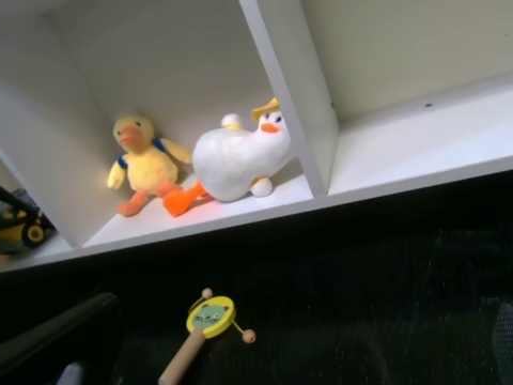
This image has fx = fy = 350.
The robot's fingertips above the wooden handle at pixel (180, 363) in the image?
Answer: Yes.
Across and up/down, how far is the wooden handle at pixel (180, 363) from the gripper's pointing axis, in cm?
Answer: In the gripper's own frame, pointing the fingers straight at the wooden handle at pixel (180, 363) calls for a shift of 9.9 centimetres to the left and 20.2 centimetres down.
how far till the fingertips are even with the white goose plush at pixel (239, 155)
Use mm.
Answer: 247 millimetres from the fingertips.
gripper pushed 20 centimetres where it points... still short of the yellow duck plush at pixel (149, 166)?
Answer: yes
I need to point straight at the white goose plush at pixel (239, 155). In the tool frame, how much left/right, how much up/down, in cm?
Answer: The gripper should go 5.3 centimetres to the left and 5.4 centimetres down.
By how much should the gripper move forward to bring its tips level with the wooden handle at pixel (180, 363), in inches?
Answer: Approx. 4.9 inches.
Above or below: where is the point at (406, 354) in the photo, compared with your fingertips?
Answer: In the photo, the point at (406, 354) is below the fingertips.
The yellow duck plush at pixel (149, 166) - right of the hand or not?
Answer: no
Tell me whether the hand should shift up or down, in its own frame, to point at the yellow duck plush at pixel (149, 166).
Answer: It's down.
